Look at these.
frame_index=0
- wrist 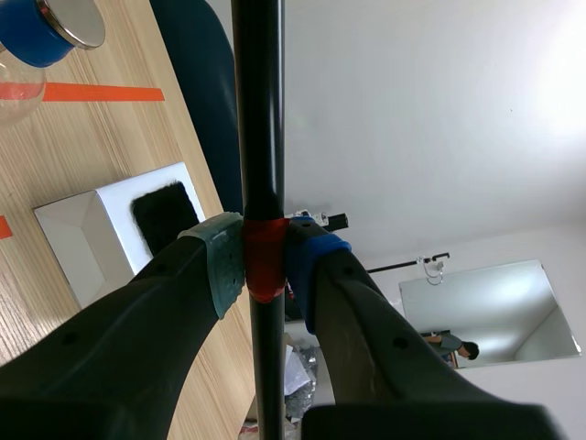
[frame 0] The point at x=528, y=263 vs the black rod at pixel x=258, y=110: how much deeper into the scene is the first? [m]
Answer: Roughly 2.193 meters farther from the camera.
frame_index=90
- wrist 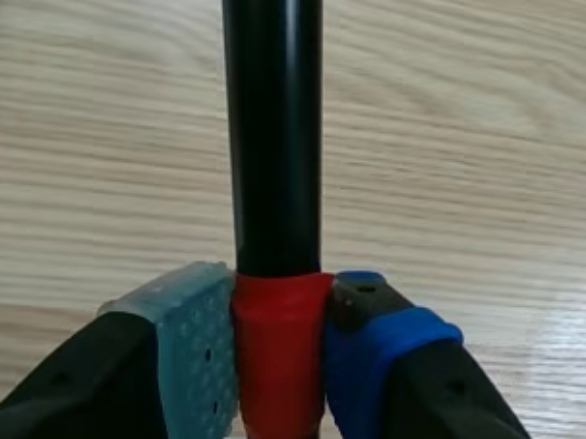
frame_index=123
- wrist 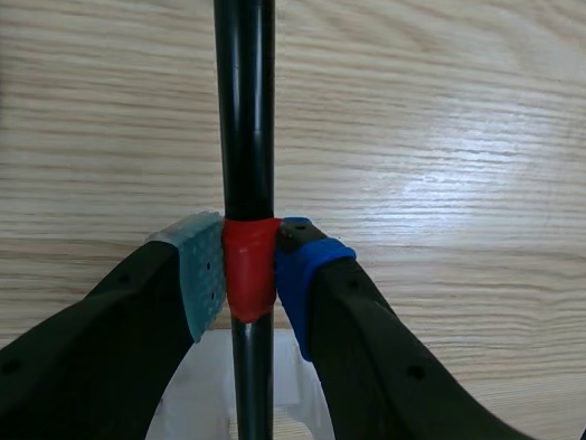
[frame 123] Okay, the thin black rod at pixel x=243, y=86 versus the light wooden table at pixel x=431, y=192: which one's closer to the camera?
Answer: That would be the thin black rod.
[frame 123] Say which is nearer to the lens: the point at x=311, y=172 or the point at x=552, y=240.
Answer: That's the point at x=311, y=172.
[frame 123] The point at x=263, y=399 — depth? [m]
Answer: It's roughly 0.123 meters from the lens.
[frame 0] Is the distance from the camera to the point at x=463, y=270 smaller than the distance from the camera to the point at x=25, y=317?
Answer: Nope
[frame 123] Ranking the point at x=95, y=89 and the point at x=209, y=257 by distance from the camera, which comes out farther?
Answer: That would be the point at x=95, y=89.
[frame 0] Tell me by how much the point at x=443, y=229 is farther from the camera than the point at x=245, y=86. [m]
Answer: About 2.080 meters.
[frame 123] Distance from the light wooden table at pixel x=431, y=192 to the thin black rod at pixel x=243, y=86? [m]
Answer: The distance is about 0.118 meters.
